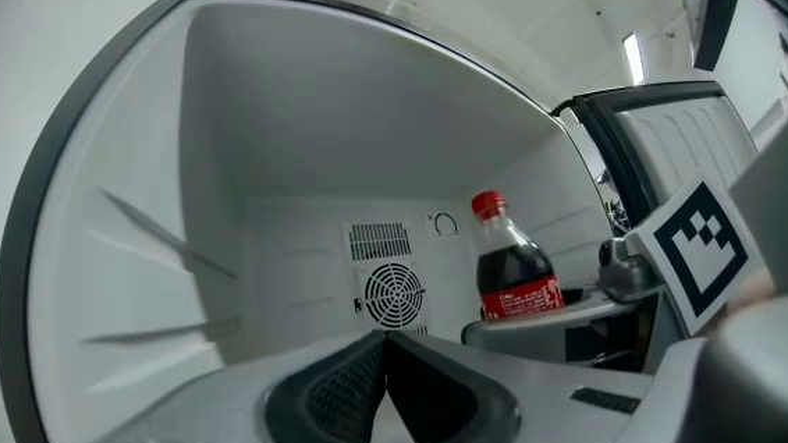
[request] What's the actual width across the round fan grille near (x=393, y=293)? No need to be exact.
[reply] roughly 8 centimeters
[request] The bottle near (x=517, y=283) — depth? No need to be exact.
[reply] It's 13 centimeters away.
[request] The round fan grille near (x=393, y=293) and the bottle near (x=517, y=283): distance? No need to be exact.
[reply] 16 centimeters or so.
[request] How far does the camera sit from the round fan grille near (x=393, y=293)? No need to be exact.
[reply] Looks like 26 centimeters.
